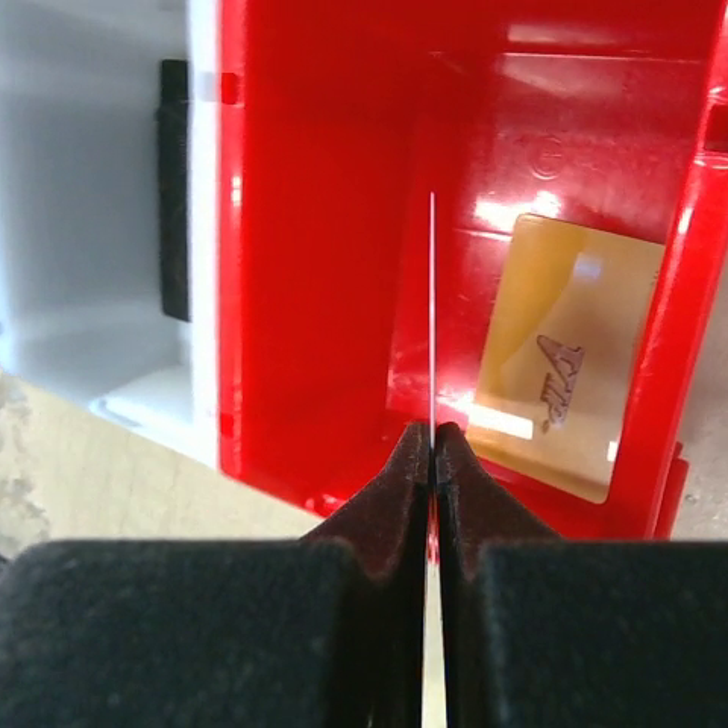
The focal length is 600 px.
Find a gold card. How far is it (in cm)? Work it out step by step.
Position in the image: (577, 284)
Edge pixels: (532, 476), (589, 229)
Apparent size = sqrt((589 - 532)**2 + (476 - 229)**2) = 253 px
Actual size ~ 8.5 cm
Depth = focal length * actual size / apparent size = 600 * 8.5 / 253 = 20.2 cm
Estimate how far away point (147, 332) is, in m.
0.267
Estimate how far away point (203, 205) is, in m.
0.154
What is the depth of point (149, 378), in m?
0.268
